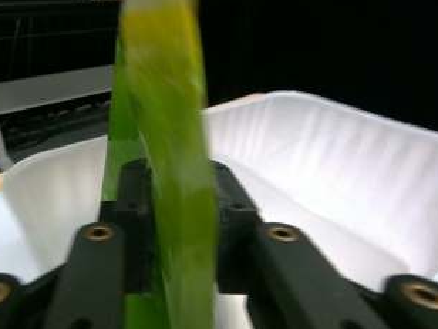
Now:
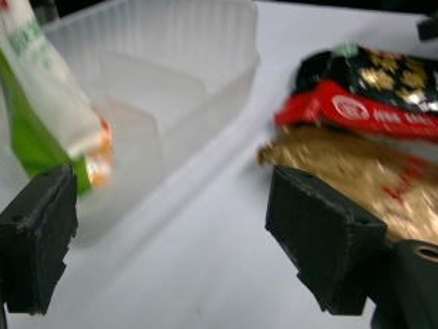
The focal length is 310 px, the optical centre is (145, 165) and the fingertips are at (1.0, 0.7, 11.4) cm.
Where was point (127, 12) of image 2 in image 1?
[255, 112]
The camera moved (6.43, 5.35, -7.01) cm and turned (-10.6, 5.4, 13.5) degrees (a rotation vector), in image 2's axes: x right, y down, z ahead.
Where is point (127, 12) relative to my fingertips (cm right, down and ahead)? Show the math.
In image 1: (255, 112)
Lens distortion: small
Corrected for the turn = (255, 112) rotated by (10.6, -5.4, -13.5) degrees = (206, 31)
Parallax in x = 206 - 127 = 79 px
Pixels from centre = 206 - 145 = 61 px
Depth = (focal length * move right - pixels from centre * move ahead) / parallax = (310 * 6.43 - 61 * (-7.01)) / 79 = (1993.3 - (-427.61)) / 79 = 2420.91 / 79 = 30.6 cm
Right of the camera = (x - centre x) * depth / focal length = (127 - 145) * 30.6 / 310 = -1.8 cm
Down from the camera = (y - centre y) * depth / focal length = (12 - 165) * 30.6 / 310 = -15.1 cm
Offset = (right, down, depth) - fingertips = (-1.8, -15.1, 30.6) - (1.0, 0.7, 11.4) = (-2.8, -15.8, 19.2) cm
Would closing now pinch that exact spot? no
